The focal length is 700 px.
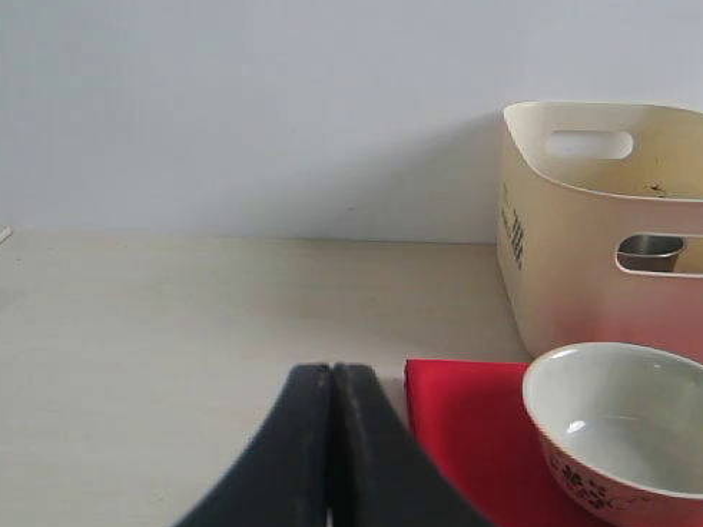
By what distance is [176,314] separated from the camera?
0.574m

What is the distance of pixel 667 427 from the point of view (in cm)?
42.5

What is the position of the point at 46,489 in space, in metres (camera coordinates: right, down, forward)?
(-0.173, 0.128, 0.406)

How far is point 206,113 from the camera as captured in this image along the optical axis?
65.5 centimetres

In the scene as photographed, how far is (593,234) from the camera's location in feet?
1.498

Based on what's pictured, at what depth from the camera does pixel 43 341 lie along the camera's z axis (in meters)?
0.536

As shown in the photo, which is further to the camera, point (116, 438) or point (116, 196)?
point (116, 196)

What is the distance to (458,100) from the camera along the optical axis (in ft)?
2.101

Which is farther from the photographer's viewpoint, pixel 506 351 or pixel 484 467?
pixel 506 351

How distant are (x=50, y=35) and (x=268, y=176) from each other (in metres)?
0.234

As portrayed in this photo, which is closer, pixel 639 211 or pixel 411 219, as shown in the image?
pixel 639 211

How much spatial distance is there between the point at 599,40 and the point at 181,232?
430 mm

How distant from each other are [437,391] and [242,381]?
13.4cm

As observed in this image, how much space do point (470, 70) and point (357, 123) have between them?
11.2 cm

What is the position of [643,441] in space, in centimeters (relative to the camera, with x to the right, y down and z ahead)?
(16.9, 10.3, 42.4)

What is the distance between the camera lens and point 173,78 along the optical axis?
25.20 inches

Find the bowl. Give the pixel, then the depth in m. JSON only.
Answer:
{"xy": [649, 436], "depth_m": 0.426}

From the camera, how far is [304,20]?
24.15 inches
